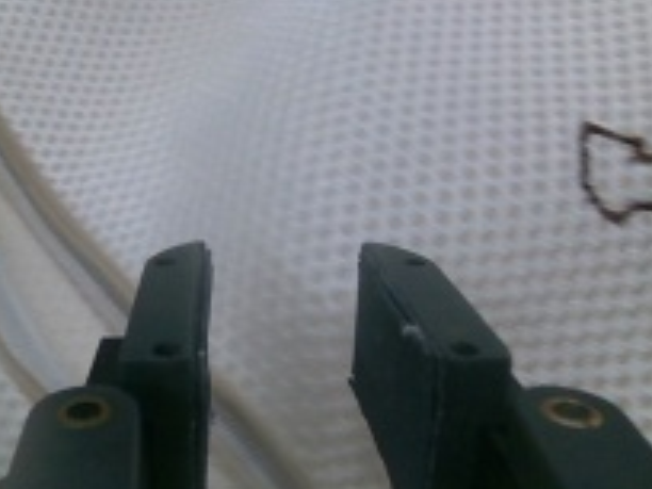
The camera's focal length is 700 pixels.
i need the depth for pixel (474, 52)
Roughly 155 millimetres.
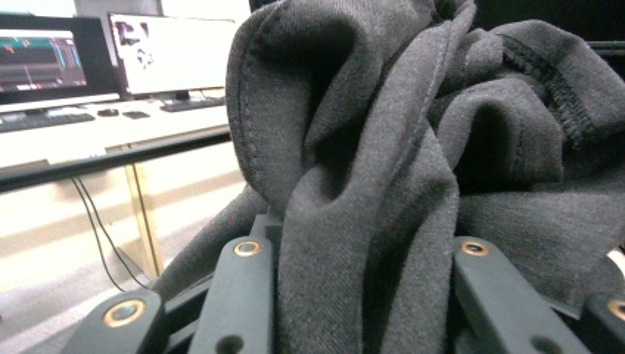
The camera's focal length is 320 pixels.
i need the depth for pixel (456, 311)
Roughly 69 millimetres.
